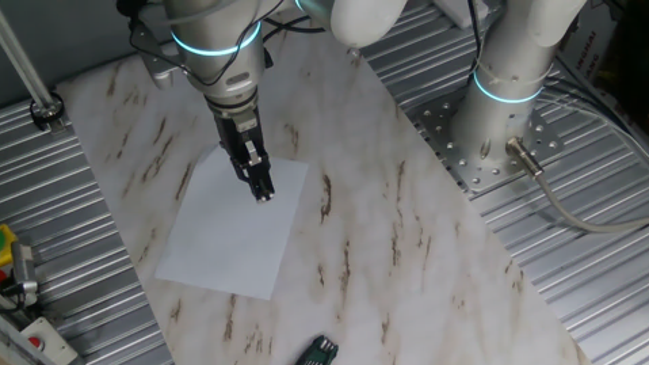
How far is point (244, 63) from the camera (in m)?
0.71
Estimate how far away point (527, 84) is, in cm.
105.3
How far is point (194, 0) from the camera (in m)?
0.62
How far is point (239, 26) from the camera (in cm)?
66.7
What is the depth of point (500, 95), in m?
1.08
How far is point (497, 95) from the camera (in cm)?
108.1
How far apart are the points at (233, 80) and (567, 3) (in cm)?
50.7
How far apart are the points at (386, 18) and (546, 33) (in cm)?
40.2
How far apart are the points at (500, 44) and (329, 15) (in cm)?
46.0
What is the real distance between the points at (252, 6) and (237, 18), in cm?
2.6
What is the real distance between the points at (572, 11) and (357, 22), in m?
0.46
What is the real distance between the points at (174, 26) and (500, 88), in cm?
59.7
